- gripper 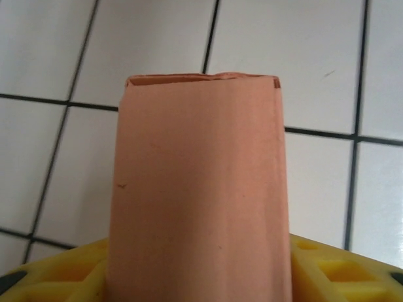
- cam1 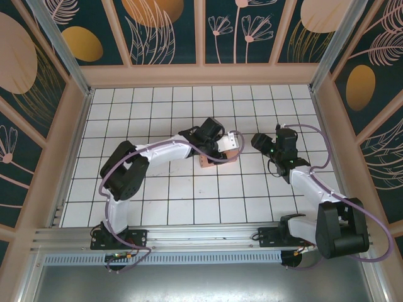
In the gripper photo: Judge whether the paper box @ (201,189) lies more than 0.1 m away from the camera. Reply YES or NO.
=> NO
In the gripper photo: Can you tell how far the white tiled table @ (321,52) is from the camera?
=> approximately 0.167 m
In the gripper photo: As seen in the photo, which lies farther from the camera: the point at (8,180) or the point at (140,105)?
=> the point at (8,180)
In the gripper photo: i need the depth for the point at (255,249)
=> approximately 0.063 m
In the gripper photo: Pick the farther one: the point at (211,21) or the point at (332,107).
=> the point at (211,21)
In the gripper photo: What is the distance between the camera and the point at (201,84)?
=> approximately 0.070 m
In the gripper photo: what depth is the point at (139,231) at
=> approximately 0.064 m
